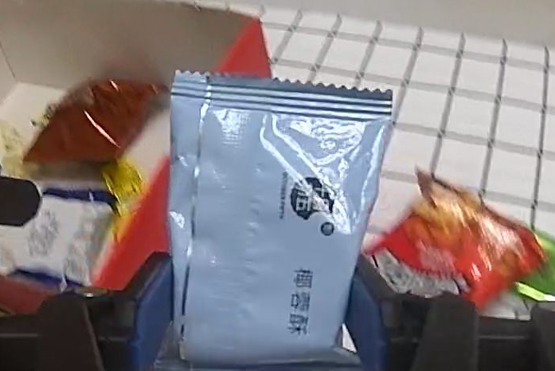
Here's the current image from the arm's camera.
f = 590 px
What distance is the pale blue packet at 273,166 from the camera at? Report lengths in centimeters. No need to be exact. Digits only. 14
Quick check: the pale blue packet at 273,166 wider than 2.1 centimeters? yes
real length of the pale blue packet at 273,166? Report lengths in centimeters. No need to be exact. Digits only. 7
